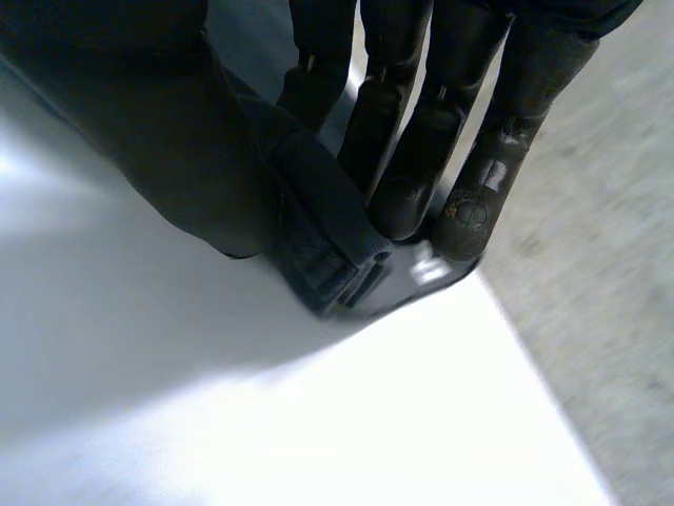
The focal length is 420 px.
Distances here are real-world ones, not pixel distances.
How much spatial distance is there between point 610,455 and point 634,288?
0.665 feet

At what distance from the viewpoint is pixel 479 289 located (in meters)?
0.506

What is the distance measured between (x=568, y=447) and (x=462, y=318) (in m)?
0.217

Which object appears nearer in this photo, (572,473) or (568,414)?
(572,473)

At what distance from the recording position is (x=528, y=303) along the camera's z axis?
52.7 centimetres

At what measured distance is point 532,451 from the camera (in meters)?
0.342

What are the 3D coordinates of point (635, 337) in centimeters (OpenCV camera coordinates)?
(34.7, 10.1, 47.2)

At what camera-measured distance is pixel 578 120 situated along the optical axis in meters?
0.490

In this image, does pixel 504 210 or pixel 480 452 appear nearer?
pixel 480 452

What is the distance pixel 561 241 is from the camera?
0.505 meters

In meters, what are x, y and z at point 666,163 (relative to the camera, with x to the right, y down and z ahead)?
(0.365, -0.094, 0.451)

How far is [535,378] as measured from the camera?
1.612ft

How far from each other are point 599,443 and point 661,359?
0.124 meters

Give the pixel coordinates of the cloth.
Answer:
(317, 221)

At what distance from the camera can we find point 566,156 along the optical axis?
1.637ft

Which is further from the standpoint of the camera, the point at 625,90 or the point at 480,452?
the point at 625,90

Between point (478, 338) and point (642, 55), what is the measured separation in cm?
37.1

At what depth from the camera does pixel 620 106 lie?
469mm
